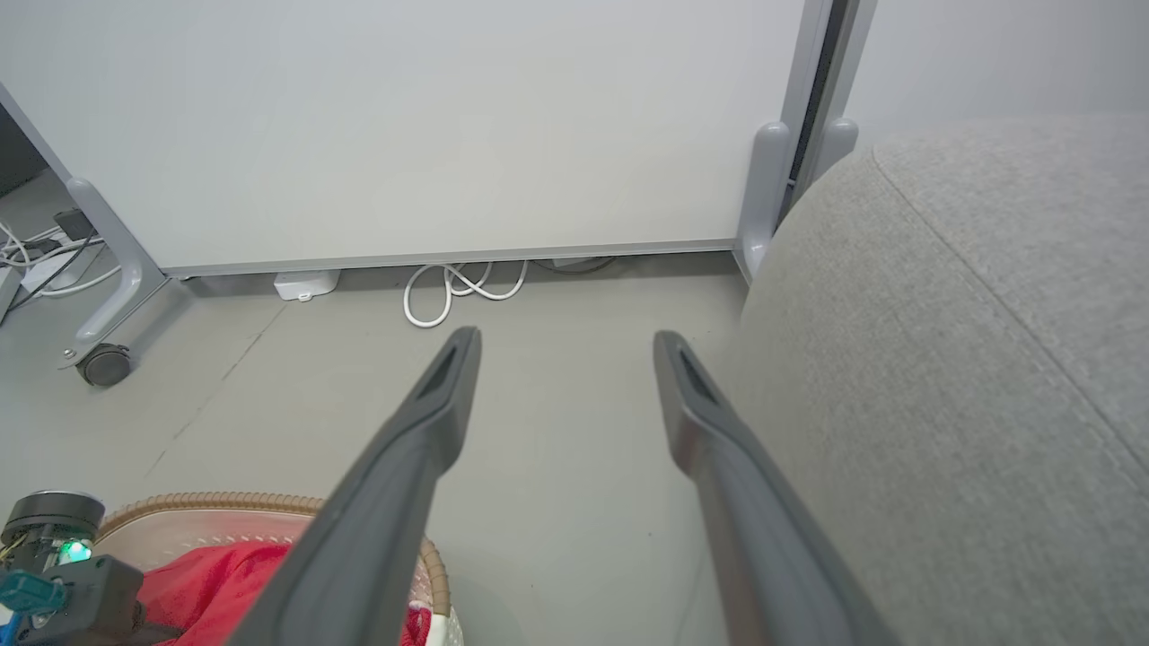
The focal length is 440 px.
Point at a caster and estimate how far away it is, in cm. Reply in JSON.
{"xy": [103, 365], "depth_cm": 60.7}
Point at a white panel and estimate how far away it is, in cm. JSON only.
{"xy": [404, 135], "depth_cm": 54.0}
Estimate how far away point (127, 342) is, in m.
0.692
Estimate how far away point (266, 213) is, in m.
0.625
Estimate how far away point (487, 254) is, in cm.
66.0
